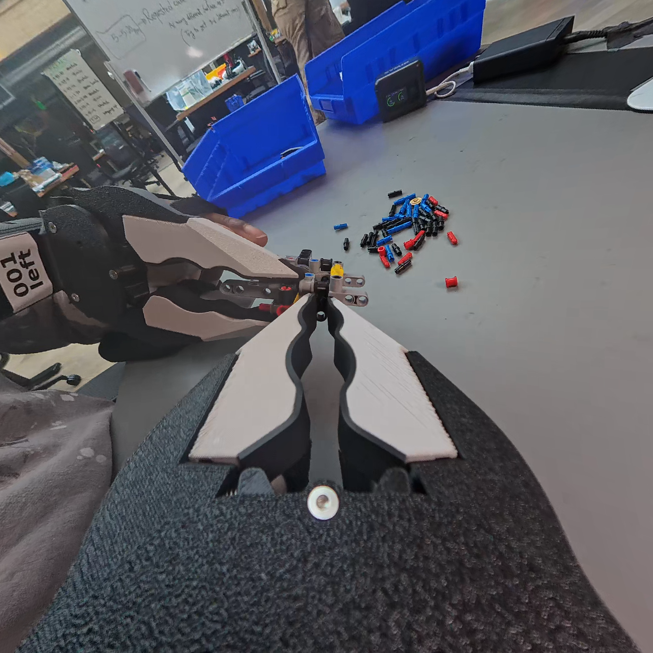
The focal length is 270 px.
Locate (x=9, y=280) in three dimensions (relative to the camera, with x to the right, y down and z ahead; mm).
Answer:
(-173, -25, 149)

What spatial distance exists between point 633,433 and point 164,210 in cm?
24.6

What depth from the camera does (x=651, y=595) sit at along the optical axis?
0.315 feet

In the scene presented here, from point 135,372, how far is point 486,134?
0.497 meters

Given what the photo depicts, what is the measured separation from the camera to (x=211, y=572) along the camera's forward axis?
0.043 metres

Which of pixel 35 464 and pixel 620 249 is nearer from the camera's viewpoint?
pixel 620 249

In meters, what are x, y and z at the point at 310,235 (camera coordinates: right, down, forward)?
(-0.020, -0.115, 0.347)

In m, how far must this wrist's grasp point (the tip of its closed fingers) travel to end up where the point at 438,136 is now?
0.359

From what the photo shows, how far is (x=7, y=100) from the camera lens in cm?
419.4

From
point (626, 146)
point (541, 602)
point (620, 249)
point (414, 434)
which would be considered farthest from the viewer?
point (626, 146)

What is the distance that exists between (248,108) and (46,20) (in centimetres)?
691.6

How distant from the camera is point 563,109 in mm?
291

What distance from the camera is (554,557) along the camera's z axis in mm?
48

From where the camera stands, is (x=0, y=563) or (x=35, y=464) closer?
(x=0, y=563)

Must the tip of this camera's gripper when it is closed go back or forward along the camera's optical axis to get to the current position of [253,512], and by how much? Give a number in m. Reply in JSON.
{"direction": "back", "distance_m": 0.102}

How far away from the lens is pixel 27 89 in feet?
14.101

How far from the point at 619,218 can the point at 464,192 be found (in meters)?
0.122

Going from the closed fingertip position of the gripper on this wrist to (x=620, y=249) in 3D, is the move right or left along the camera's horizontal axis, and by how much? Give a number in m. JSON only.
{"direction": "right", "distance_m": 0.188}

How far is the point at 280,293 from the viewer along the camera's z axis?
0.499 feet

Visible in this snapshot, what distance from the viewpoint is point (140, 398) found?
28.5 centimetres

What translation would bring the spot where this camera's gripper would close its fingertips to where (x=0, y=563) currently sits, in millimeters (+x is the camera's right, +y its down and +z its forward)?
(-183, 147, 1)

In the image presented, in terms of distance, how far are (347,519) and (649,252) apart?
0.240 m

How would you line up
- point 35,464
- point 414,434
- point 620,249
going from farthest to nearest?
point 35,464, point 620,249, point 414,434

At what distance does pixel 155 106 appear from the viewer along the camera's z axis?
2128mm

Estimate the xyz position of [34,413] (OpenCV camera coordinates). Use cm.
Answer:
(-24.4, 7.3, 22.9)

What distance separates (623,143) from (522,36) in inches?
12.01

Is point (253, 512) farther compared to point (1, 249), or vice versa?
point (1, 249)
